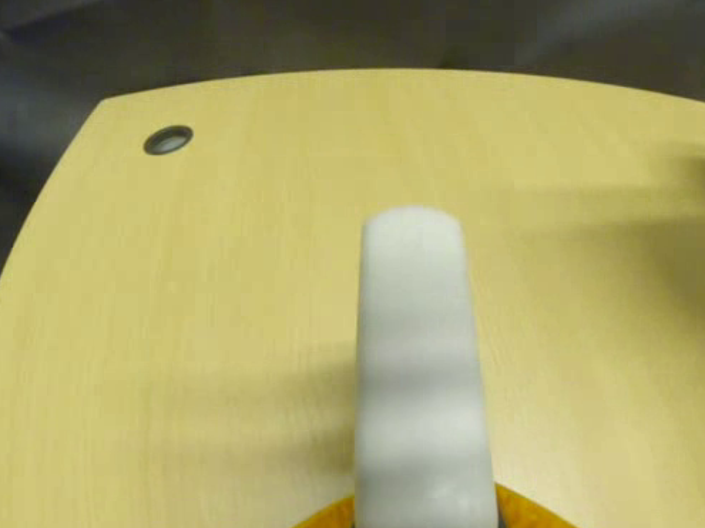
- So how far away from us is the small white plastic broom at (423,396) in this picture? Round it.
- 12 cm
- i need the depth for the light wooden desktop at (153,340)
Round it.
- 30 cm
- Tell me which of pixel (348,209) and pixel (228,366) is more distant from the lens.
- pixel (348,209)
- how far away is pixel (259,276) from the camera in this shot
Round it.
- 33 cm
